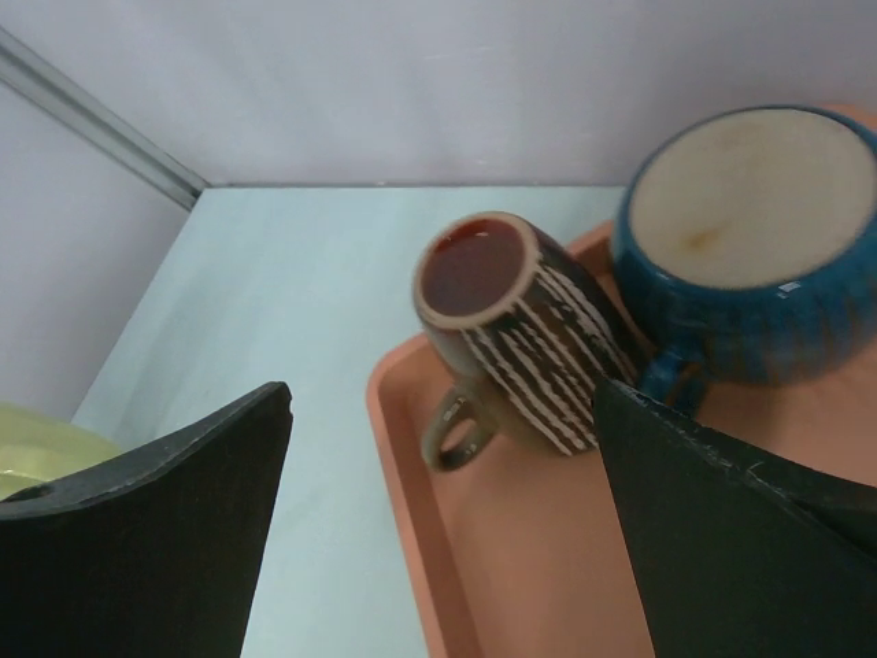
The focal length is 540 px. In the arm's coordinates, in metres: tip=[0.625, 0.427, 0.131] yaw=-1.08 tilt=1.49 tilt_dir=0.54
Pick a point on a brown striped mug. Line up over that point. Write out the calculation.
Brown striped mug: pixel (528, 336)
Spot straight below the gripper: (531, 455)
Offset right in the picture ≈ 0.024 m
Offset up in the picture ≈ 0.012 m
Picture right, in the arm's axes = (cos(yaw), sin(yaw)) = (cos(-1.08), sin(-1.08)) = (0.471, -0.882)
Picture up, in the arm's axes = (-sin(yaw), cos(yaw)) = (0.882, 0.471)
Move = offset right · picture right + offset up · picture up = 0.024 · (0.471, -0.882) + 0.012 · (0.882, 0.471) = (0.022, -0.016) m
New position = tip + move = (0.625, 0.427) + (0.022, -0.016) = (0.647, 0.411) m
Length of the move = √(0.022² + (-0.016)²) = 0.027 m
Already lined up (within 0.02 m)? 0.027 ≥ 0.02, so no
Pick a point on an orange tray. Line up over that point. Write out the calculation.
Orange tray: pixel (548, 577)
Spot straight below the gripper: (531, 455)
Offset right in the picture ≈ -0.006 m (measured parallel to the ground, though from here the point appears right of the landing spot)
Offset up in the picture ≈ -0.039 m
Picture right, in the arm's axes = (cos(yaw), sin(yaw)) = (cos(-1.08), sin(-1.08)) = (0.471, -0.882)
Picture up, in the arm's axes = (-sin(yaw), cos(yaw)) = (0.882, 0.471)
Move = offset right · picture right + offset up · picture up = -0.006 · (0.471, -0.882) + (-0.039) · (0.882, 0.471) = (-0.037, -0.013) m
New position = tip + move = (0.625, 0.427) + (-0.037, -0.013) = (0.588, 0.414) m
Length of the move = √((-0.037)² + (-0.013)²) = 0.039 m
Already lined up (within 0.02 m)? 0.039 ≥ 0.02, so no
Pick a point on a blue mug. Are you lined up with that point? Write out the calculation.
Blue mug: pixel (747, 240)
Spot straight below the gripper: (531, 455)
Offset right in the picture ≈ 0.086 m
Offset up in the picture ≈ 0.031 m
Picture right, in the arm's axes = (cos(yaw), sin(yaw)) = (cos(-1.08), sin(-1.08)) = (0.471, -0.882)
Picture up, in the arm's axes = (-sin(yaw), cos(yaw)) = (0.882, 0.471)
Move = offset right · picture right + offset up · picture up = 0.086 · (0.471, -0.882) + 0.031 · (0.882, 0.471) = (0.068, -0.061) m
New position = tip + move = (0.625, 0.427) + (0.068, -0.061) = (0.693, 0.366) m
Length of the move = √(0.068² + (-0.061)²) = 0.091 m
Lined up (within 0.02 m)? 0.091 ≥ 0.02, so no
